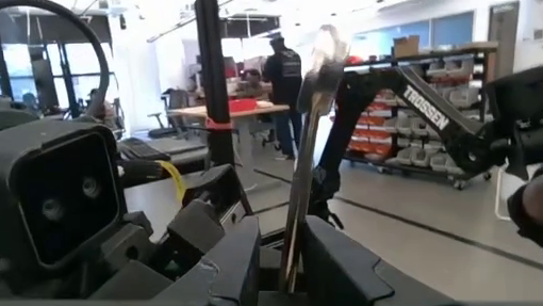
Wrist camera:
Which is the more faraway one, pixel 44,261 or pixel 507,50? pixel 507,50
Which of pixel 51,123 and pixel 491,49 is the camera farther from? pixel 491,49
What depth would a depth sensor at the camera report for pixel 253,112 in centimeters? 323.8
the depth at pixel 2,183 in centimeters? 10.6
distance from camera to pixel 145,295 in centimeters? 10.4
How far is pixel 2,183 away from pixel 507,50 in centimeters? 534.9
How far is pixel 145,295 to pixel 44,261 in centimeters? 4.3
